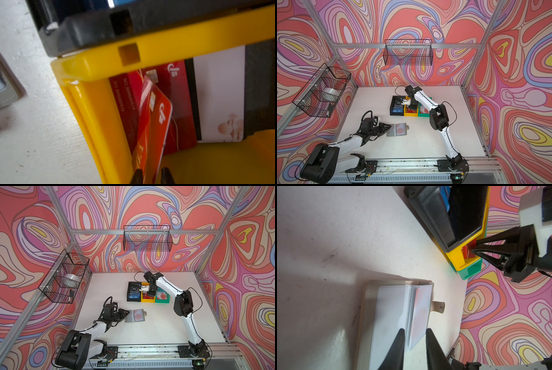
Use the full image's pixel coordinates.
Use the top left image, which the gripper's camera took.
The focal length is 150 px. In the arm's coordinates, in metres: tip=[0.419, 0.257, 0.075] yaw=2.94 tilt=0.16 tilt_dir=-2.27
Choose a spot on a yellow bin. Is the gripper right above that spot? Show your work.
Yellow bin: pixel (178, 38)
Going straight down, the gripper lands at: (150, 177)
Error right in the picture ≈ 0.008 m
Error up in the picture ≈ 0.078 m
Picture right, in the arm's axes = (cos(yaw), sin(yaw)) = (cos(2.94), sin(2.94)) = (-0.980, 0.200)
Picture up, in the arm's axes = (-sin(yaw), cos(yaw)) = (-0.200, -0.980)
Move = error right × picture right + error up × picture up = 0.008 × (-0.980, 0.200) + 0.078 × (-0.200, -0.980) = (-0.023, -0.075) m
Goal = tip + move = (0.419, 0.257) + (-0.023, -0.075) = (0.396, 0.182) m
Distance to move = √((-0.023)² + (-0.075)²) = 0.078 m
Lined up (within 0.02 m)? 0.078 ≥ 0.02, so no
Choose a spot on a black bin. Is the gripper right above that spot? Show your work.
Black bin: pixel (91, 26)
Going straight down, the gripper lands at: (150, 177)
Error right in the picture ≈ -0.021 m
Error up in the picture ≈ 0.081 m
Picture right, in the arm's axes = (cos(yaw), sin(yaw)) = (cos(2.94), sin(2.94)) = (-0.980, 0.200)
Picture up, in the arm's axes = (-sin(yaw), cos(yaw)) = (-0.200, -0.980)
Move = error right × picture right + error up × picture up = -0.021 × (-0.980, 0.200) + 0.081 × (-0.200, -0.980) = (0.004, -0.084) m
Goal = tip + move = (0.419, 0.257) + (0.004, -0.084) = (0.423, 0.173) m
Distance to move = √(0.004² + (-0.084)²) = 0.084 m
Lined up (within 0.02 m)? 0.084 ≥ 0.02, so no
